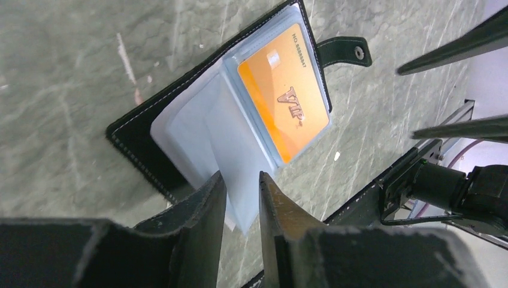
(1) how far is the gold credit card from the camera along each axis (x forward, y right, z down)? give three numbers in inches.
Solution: 6.6, 0.6, -1.9
